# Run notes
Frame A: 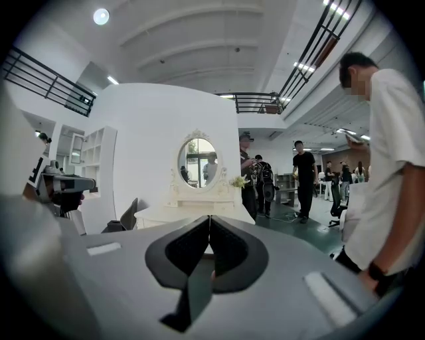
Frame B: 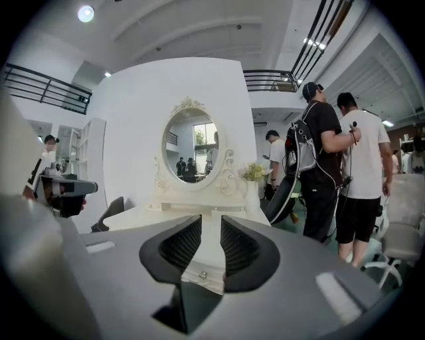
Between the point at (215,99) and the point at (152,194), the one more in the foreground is the point at (215,99).
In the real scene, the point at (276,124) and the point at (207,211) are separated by 3.71 m, point to point.
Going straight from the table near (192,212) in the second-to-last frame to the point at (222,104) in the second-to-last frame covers 1.38 m.
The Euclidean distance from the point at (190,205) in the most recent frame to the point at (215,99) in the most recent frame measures 0.87 m.
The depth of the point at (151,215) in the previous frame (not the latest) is 0.72 m.
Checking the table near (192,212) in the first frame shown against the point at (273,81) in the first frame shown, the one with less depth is the table near (192,212) in the first frame shown.
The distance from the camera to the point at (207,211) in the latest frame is 0.67 m.
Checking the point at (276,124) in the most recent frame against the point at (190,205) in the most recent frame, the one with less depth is the point at (190,205) in the most recent frame.
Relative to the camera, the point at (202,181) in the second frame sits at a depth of 0.74 m.
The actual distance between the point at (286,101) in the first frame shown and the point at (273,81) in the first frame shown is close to 1.24 m.
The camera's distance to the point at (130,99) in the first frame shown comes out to 1.32 m.
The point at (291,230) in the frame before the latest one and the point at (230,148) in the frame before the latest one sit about 2.24 m from each other.
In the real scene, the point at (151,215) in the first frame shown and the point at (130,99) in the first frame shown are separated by 2.02 m, point to point.
